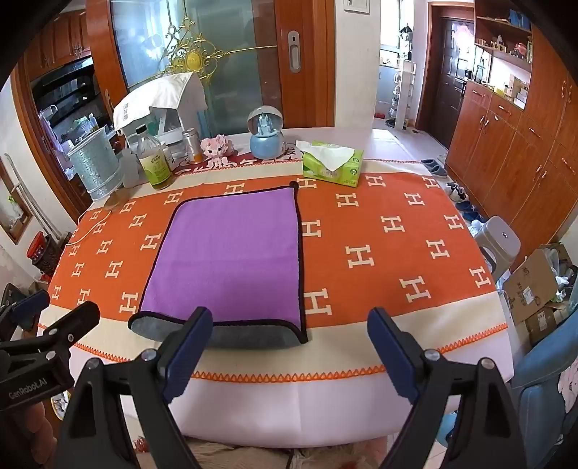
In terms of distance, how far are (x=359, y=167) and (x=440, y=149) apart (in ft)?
8.788

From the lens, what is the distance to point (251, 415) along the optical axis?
9.04 inches

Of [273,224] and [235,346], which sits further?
[273,224]

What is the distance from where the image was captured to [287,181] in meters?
0.519

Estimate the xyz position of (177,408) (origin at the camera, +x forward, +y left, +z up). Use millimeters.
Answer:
(228, 165, -236)

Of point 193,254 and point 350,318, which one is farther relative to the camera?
point 193,254

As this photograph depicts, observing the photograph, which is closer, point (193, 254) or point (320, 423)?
point (320, 423)

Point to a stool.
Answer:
(500,238)

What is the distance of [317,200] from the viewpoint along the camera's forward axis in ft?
1.540

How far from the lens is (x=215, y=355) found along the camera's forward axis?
0.283 meters

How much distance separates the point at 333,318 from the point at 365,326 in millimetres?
50

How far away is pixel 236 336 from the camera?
0.934 feet

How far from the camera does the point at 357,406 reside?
22.8 centimetres

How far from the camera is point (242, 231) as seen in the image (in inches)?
16.56

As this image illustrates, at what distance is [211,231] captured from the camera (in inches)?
16.75

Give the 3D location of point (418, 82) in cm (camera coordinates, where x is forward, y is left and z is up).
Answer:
(199.9, -177.1, 228.7)

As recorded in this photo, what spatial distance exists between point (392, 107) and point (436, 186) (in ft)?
9.290

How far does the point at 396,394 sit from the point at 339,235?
294mm
